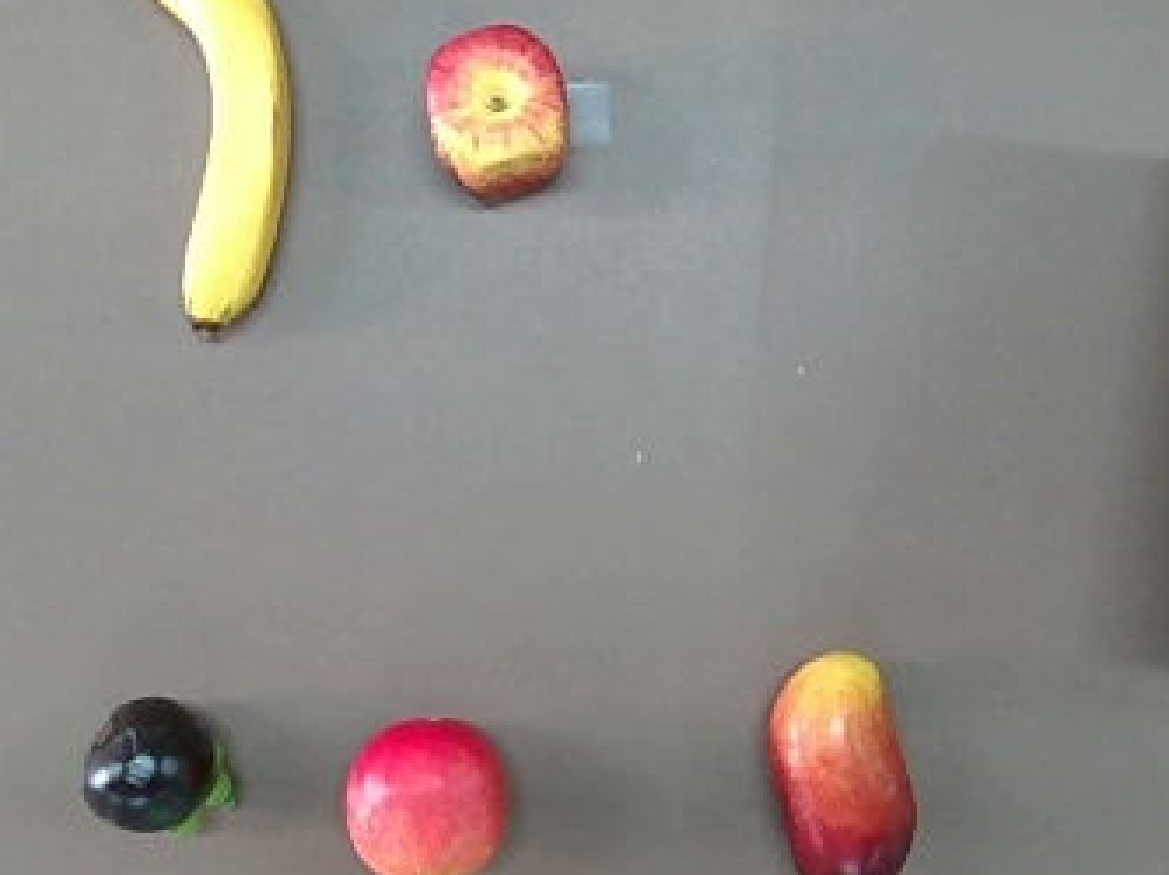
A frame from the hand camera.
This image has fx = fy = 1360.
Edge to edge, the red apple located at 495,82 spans 6.1 cm.
